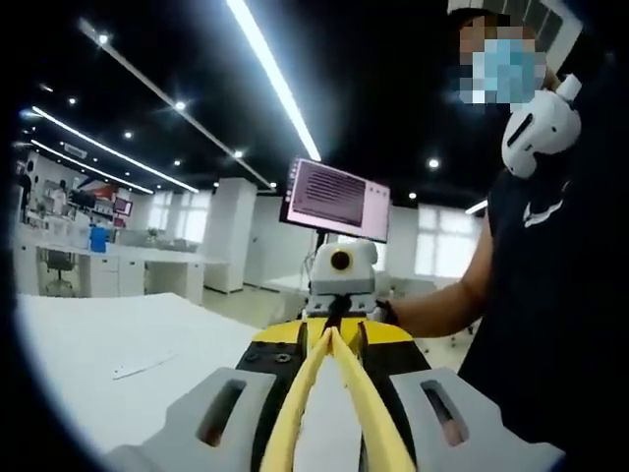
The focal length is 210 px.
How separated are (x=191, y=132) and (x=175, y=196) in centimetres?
320.9

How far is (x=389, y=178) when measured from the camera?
4007 millimetres

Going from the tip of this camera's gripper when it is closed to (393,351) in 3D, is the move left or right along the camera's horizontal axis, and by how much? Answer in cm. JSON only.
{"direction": "right", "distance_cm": 2.9}

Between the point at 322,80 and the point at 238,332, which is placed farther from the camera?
the point at 322,80

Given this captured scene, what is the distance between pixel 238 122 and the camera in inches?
104.23

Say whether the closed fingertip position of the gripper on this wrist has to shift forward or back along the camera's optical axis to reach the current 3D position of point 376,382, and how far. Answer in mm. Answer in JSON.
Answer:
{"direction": "back", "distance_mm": 66}

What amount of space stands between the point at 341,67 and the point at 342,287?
7.547ft

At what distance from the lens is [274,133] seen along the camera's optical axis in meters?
2.943

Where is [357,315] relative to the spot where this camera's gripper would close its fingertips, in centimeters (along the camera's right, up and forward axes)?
(3.0, -3.5, 8.0)

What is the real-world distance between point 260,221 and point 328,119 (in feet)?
10.792

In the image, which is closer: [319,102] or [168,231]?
[319,102]

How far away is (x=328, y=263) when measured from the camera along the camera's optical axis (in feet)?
0.831

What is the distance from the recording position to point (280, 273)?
4.728 metres

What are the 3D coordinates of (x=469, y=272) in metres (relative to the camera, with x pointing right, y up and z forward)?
(0.288, -0.083, 0.357)

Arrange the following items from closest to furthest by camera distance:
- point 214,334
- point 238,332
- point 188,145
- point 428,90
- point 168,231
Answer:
point 214,334 < point 238,332 < point 428,90 < point 188,145 < point 168,231

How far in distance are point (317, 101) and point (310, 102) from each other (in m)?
0.104

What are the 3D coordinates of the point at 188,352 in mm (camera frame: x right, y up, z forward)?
(-481, -404, 491)

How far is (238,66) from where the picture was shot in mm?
1599

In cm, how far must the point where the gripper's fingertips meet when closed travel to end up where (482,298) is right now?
35.9

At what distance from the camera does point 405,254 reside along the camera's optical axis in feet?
15.529

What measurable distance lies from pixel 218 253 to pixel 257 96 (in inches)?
128.23

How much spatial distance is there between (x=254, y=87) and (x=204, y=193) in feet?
12.825

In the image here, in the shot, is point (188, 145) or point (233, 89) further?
point (188, 145)

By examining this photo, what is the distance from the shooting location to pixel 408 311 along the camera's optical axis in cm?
32.9

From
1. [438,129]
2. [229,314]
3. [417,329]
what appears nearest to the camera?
[417,329]

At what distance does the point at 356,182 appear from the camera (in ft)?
3.682

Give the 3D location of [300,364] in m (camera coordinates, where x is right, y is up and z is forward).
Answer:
(-0.013, -0.054, 0.073)
